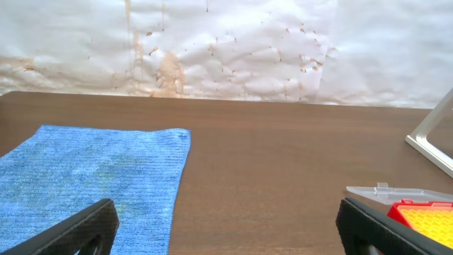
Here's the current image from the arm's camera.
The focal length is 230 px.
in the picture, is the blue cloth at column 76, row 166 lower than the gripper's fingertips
No
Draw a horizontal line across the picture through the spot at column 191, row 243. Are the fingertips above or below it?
Above
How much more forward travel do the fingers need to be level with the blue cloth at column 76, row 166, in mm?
208 mm
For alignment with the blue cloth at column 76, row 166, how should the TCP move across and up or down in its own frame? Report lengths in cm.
Left by 24.4 cm, down by 13.9 cm
